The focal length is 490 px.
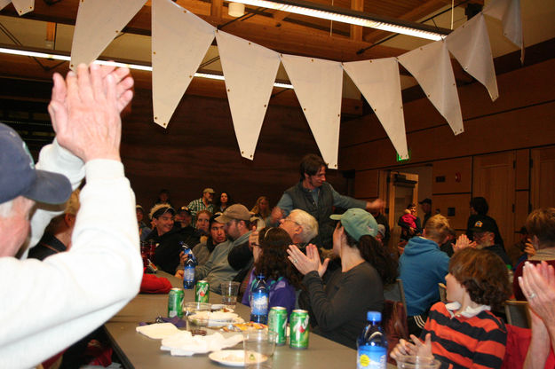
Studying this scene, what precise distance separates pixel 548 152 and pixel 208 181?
6155 millimetres

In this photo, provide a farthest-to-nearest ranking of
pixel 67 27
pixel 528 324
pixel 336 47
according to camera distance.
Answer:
1. pixel 67 27
2. pixel 336 47
3. pixel 528 324

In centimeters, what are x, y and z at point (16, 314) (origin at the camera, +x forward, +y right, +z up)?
(69, -37, -18)

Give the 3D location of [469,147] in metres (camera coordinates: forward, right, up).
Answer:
(7.41, 2.90, 0.56)

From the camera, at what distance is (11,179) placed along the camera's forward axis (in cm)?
76

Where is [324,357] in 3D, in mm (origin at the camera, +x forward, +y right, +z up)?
(1675, 161, -593)

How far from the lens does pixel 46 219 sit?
1.04 meters

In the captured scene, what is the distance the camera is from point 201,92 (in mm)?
9914

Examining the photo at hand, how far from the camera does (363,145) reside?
995 centimetres

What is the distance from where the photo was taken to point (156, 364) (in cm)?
153

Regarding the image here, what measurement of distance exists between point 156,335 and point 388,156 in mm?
7760

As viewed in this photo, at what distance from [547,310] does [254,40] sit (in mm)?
5482

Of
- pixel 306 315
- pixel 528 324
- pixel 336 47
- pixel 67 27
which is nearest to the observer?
pixel 306 315

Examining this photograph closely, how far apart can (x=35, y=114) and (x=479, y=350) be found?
9.50 m

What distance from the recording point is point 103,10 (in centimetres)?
349

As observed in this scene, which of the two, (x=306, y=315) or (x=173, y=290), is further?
(x=173, y=290)

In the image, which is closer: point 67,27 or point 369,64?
point 369,64

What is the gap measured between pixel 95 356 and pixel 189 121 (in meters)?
7.88

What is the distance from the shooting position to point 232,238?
4020 mm

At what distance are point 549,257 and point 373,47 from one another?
15.9 ft

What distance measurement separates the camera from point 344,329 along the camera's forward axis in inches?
87.2

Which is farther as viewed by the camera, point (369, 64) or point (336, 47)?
point (336, 47)

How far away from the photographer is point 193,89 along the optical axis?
9.76 meters
